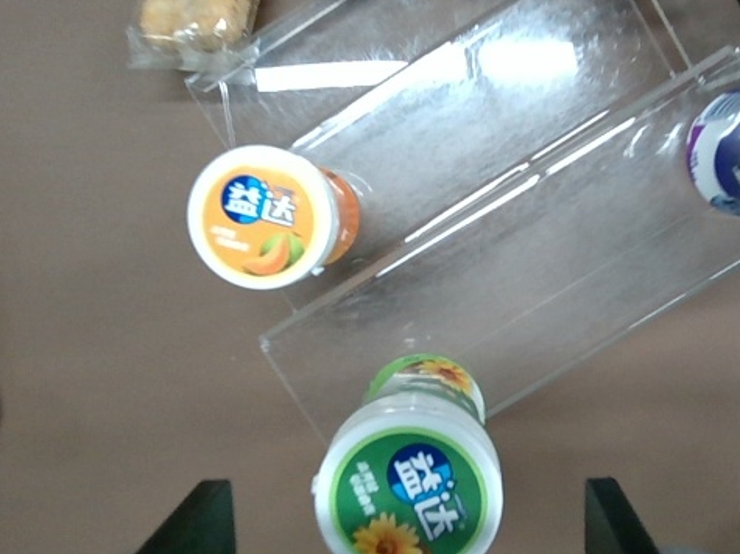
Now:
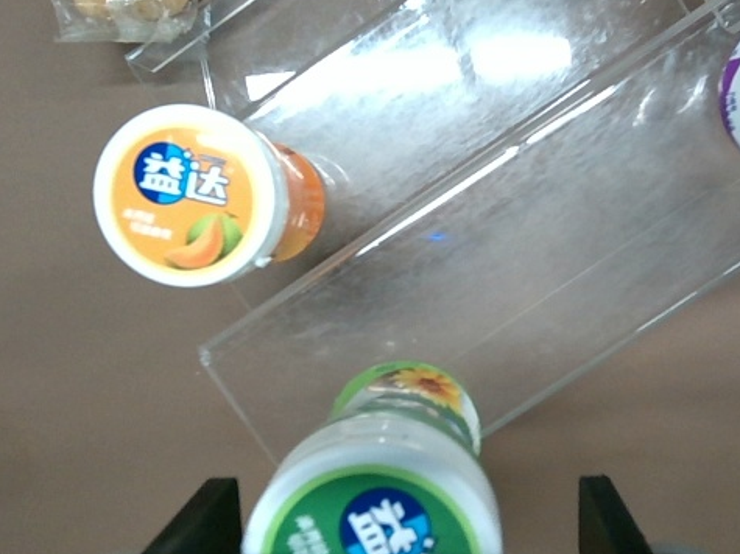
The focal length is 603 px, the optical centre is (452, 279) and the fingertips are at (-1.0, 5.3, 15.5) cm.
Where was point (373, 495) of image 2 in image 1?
[412, 448]
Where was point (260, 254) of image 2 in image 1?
[317, 265]
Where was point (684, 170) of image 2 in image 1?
[656, 210]
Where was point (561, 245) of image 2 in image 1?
[556, 265]
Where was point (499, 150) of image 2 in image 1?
[508, 187]
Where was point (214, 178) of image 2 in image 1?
[284, 204]
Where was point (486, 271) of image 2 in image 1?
[494, 284]
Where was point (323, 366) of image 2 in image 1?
[359, 356]
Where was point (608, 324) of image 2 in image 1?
[591, 330]
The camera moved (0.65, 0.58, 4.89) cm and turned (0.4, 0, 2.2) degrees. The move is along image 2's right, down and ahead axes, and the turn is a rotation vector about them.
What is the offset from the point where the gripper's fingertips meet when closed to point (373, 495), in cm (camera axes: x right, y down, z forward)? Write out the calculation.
Match in image 1: (412, 448)
Lens distortion: small
With the camera's turn undone = (412, 448) rotated by (-0.4, 0, -2.2) degrees = (419, 454)
Disparity in x = 419 − 373 = 46 px
Pixels from centre = 419 − 452 = -33 px
Depth = (focal length × move right − pixels from centre × move ahead) / disparity = (603 × 0.65 − (-33) × 4.89) / 46 = (391.95 − (-161.37)) / 46 = 553.32 / 46 = 12.0 cm
Right of the camera = (x − centre x) × depth / focal length = (373 − 452) × 12.0 / 603 = -1.6 cm
Down from the camera = (y − centre y) × depth / focal length = (495 − 279) × 12.0 / 603 = 4.3 cm
From the fingertips = (right, down, depth) − fingertips = (-1.6, 4.3, 12.0) − (-1.0, 5.3, 15.5) = (-0.6, -1.0, -3.5) cm
Between the fingers? maybe
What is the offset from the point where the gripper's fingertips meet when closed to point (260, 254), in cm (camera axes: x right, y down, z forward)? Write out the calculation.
Match in image 1: (317, 265)
Lens distortion: small
With the camera's turn undone = (317, 265) rotated by (-0.4, 0, -2.2) degrees = (317, 274)
Disparity in x = 317 − 260 = 57 px
Pixels from centre = 317 − 452 = -135 px
Depth = (focal length × move right − pixels from centre × move ahead) / disparity = (603 × 0.65 − (-135) × 4.89) / 57 = (391.95 − (-660.15)) / 57 = 1052.1 / 57 = 18.5 cm
Right of the camera = (x − centre x) × depth / focal length = (260 − 452) × 18.5 / 603 = -5.9 cm
Down from the camera = (y − centre y) × depth / focal length = (254 − 279) × 18.5 / 603 = -0.8 cm
From the fingertips = (right, down, depth) − fingertips = (-5.9, -0.8, 18.5) − (-1.0, 5.3, 15.5) = (-4.9, -6.1, 3.0) cm
Between the fingers? no
